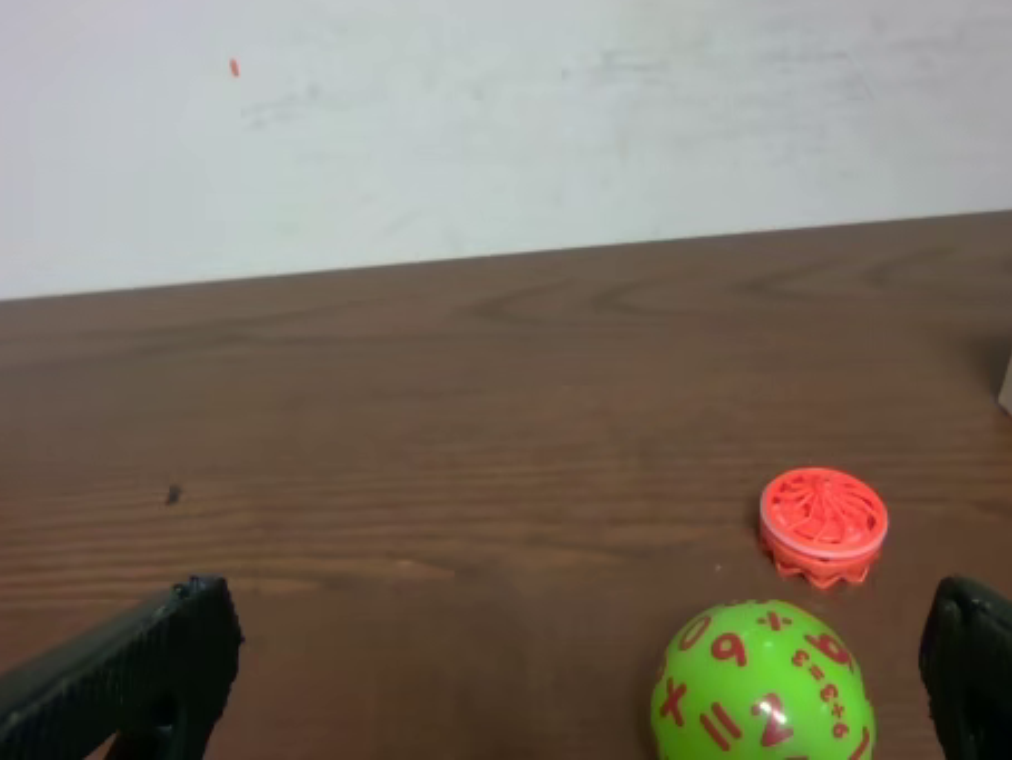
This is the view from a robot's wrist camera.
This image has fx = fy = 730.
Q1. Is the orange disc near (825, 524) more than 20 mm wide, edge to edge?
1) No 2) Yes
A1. 2) Yes

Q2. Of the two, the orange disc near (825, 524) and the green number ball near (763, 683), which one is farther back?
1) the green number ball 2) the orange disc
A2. 2) the orange disc

